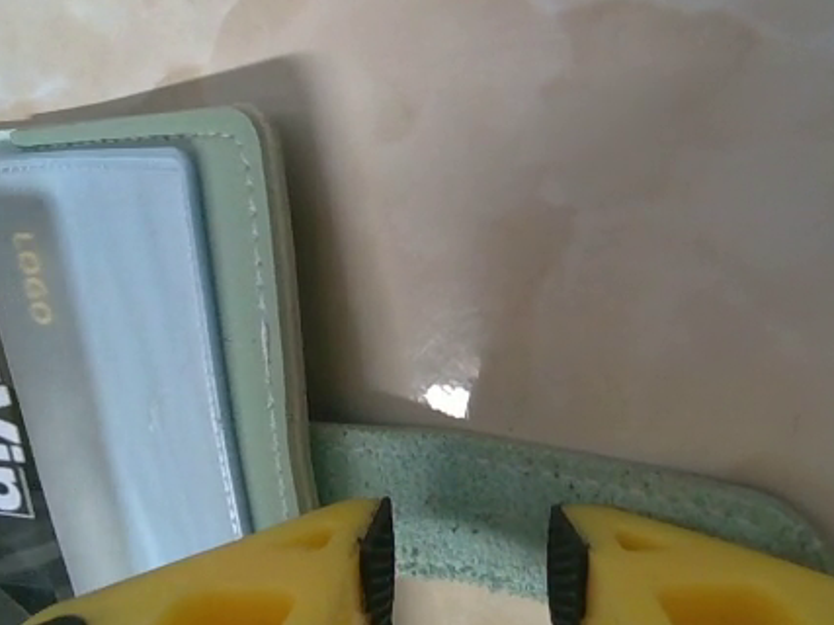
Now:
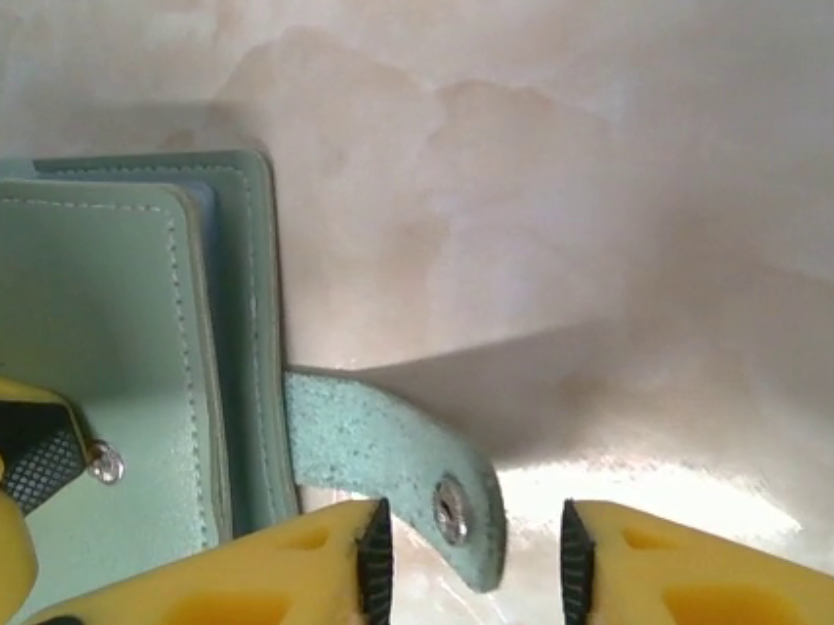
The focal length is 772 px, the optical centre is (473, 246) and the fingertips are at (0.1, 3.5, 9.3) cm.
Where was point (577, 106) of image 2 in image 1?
[803, 43]
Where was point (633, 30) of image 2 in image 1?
out of view
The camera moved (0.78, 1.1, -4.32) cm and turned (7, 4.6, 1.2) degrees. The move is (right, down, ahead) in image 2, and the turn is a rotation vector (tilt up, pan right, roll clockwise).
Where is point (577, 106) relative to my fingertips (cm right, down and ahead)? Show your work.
Match in image 1: (803, 43)
Lens distortion: small
Without the rotation = (803, 43) rotated by (-7, -4.6, -1.2) degrees = (722, 140)
Parallax in x = 722 - 577 = 145 px
Pixels from centre = 722 - 473 = 249 px
Depth = (focal length · move right - pixels from centre · move ahead) / parallax = (772 · 0.78 - 249 · (-4.32)) / 145 = (602.16 - (-1075.68)) / 145 = 1677.84 / 145 = 11.6 cm
Right of the camera = (x - centre x) · depth / focal length = (577 - 473) · 11.6 / 772 = 1.6 cm
Down from the camera = (y - centre y) · depth / focal length = (106 - 246) · 11.6 / 772 = -2.1 cm
From the fingertips = (right, down, depth) - fingertips = (1.6, -2.1, 11.6) - (0.1, 3.5, 9.3) = (1.5, -5.6, 2.3) cm
Between the fingers? no
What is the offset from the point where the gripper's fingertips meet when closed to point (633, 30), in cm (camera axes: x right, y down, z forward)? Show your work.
Match in image 1: out of view, so can't triangulate
Depth by eye ≈ 10.9 cm
Right of the camera = (x - centre x) · depth / focal length = (633 - 473) · 10.9 / 772 = 2.3 cm
Down from the camera = (y - centre y) · depth / focal length = (30 - 246) · 10.9 / 772 = -3.0 cm
From the fingertips = (right, down, depth) - fingertips = (2.3, -3.0, 10.9) - (0.1, 3.5, 9.3) = (2.2, -6.5, 1.6) cm
Between the fingers? no
